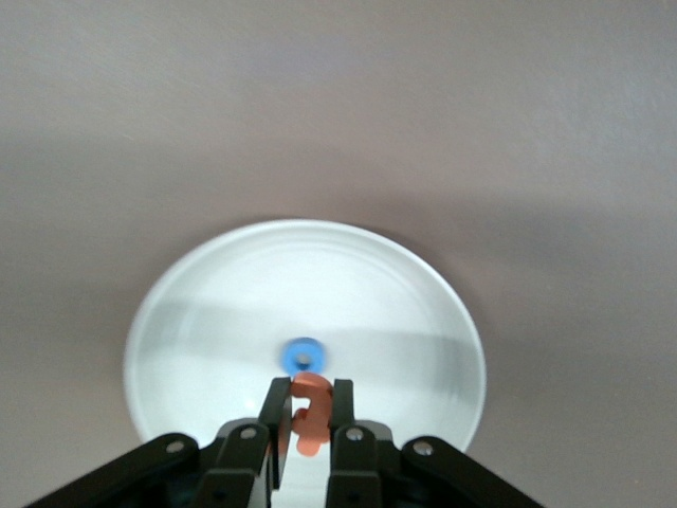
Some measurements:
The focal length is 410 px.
Query: From the camera, how far is pixel x=474, y=168?
Result: approx. 218 mm
Query: Report the depth value at pixel x=135, y=187.
Result: approx. 222 mm
Query: Could you check if pixel x=333, y=156 is closer to the camera than 370 mm? (yes/no)
Result: yes
Query: Pixel x=216, y=110 is how far from pixel x=333, y=156?
Result: approx. 65 mm
Query: Kindly provide the distance between pixel x=135, y=187 and pixel x=323, y=156.
Result: approx. 104 mm
Query: Does pixel x=261, y=36 sit beyond the 100 mm mark from the camera? (yes/no)
Result: yes
Query: depth of pixel x=340, y=164
Result: approx. 218 mm
